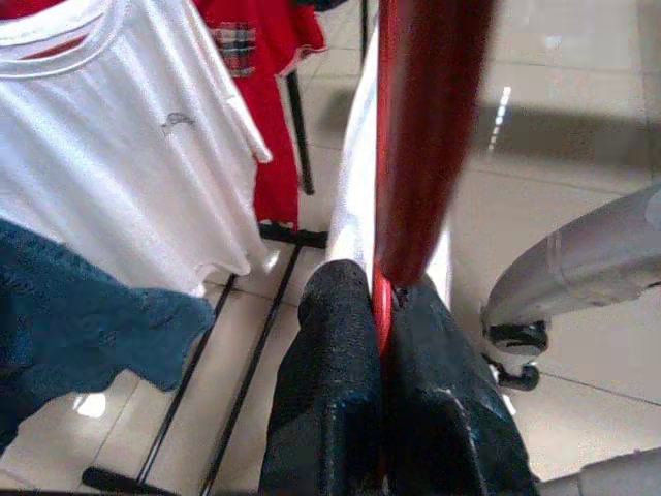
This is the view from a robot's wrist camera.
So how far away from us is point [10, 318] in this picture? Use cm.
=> Around 39.3 centimeters.
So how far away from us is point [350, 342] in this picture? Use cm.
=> Around 6.5 centimeters.
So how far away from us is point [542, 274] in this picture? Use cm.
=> Around 51.5 centimeters.
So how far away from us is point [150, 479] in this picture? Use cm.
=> Around 87.5 centimeters.
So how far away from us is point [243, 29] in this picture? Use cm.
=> Around 65.1 centimeters.
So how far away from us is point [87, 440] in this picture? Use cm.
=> Around 93.2 centimeters.
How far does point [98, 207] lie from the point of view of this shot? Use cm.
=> Around 57.2 centimeters.
